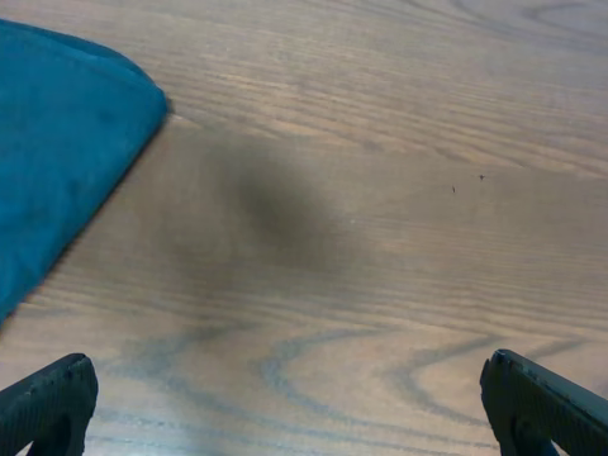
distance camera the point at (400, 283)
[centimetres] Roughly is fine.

The distance between the lens and the point at (400, 283) is 37 centimetres.

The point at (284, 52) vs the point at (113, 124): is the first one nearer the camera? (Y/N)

N

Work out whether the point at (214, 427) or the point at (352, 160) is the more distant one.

Seen from the camera, of the point at (214, 427) and the point at (352, 160) the further one is the point at (352, 160).

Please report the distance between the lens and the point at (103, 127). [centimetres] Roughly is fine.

The estimated depth of the point at (103, 127) from the camera is 34 centimetres.

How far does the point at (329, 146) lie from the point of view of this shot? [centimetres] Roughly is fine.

In camera coordinates, the point at (329, 146) has a depth of 41 centimetres.

